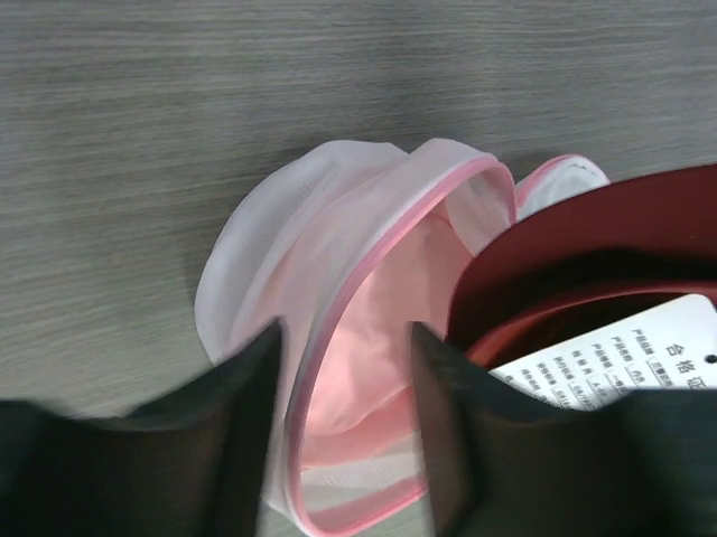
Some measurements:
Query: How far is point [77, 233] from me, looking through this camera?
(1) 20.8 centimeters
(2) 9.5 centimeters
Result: 1
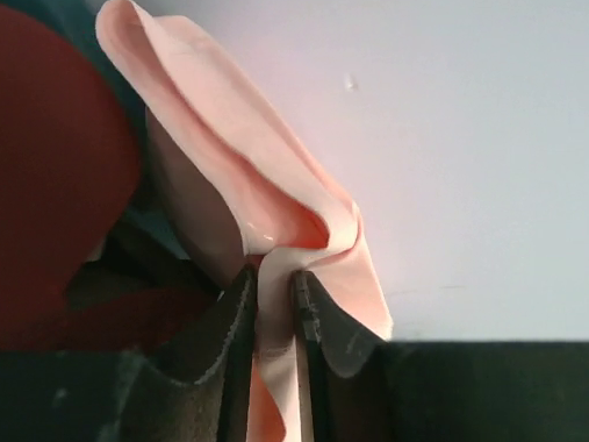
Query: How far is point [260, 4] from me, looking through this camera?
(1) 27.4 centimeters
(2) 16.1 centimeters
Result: 2
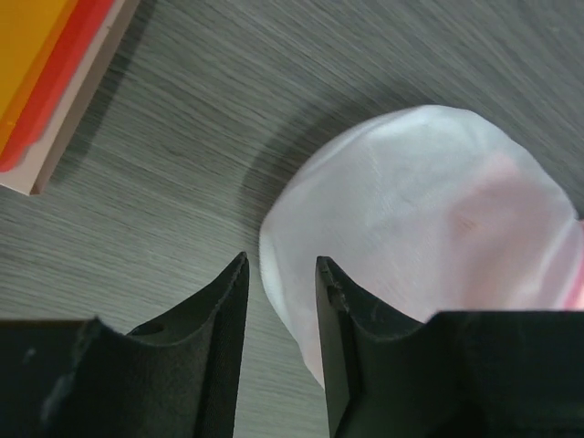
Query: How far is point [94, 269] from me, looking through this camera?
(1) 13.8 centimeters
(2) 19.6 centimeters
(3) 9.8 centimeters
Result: 2
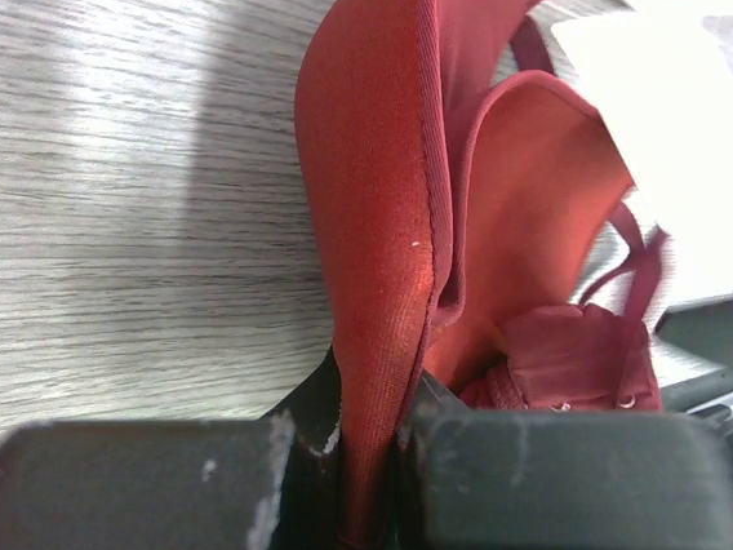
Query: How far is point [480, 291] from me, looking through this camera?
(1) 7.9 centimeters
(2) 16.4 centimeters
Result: 2
